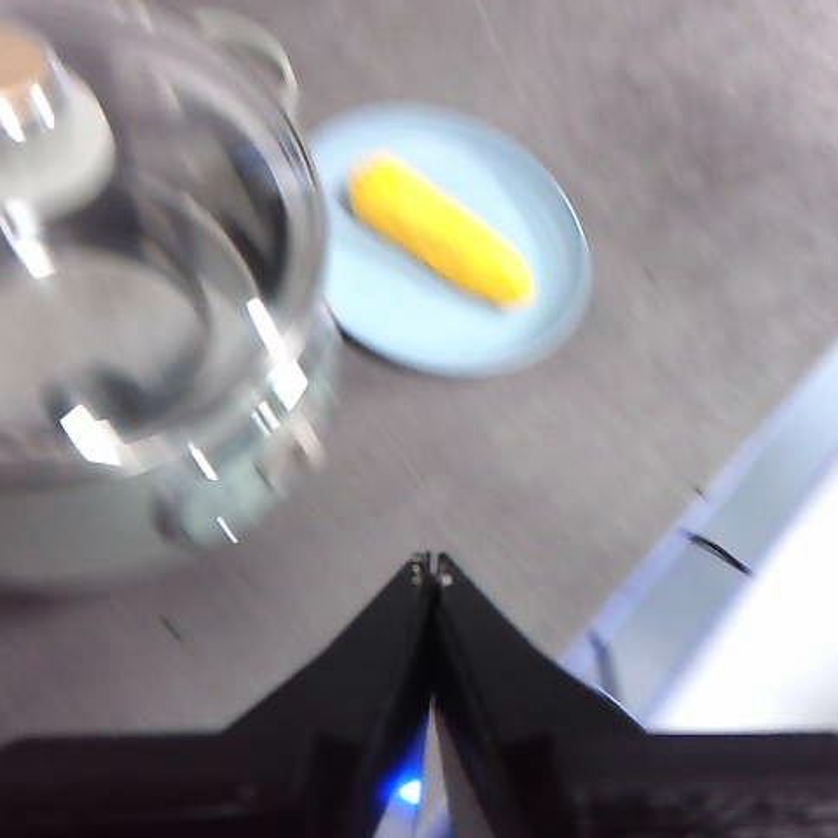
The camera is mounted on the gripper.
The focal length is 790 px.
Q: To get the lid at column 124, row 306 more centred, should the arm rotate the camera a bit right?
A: no
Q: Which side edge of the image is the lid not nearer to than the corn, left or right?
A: right
